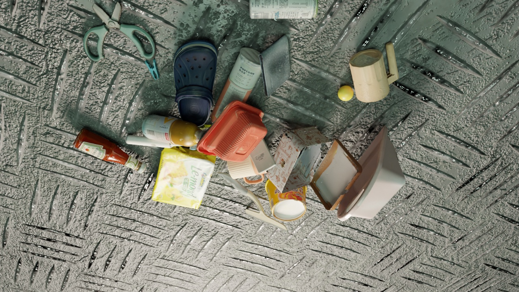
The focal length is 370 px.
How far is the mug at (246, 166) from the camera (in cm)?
111.1
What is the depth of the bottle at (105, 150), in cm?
107.7
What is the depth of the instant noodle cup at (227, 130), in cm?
95.7
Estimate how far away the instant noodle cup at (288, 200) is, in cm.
119.3
